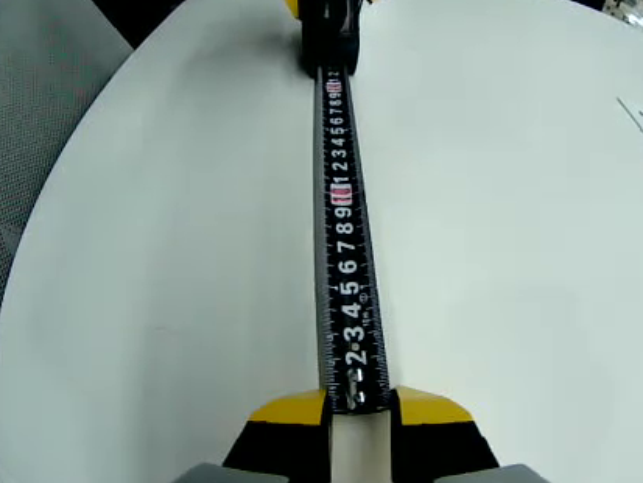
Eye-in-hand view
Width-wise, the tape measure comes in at 2.4 cm.
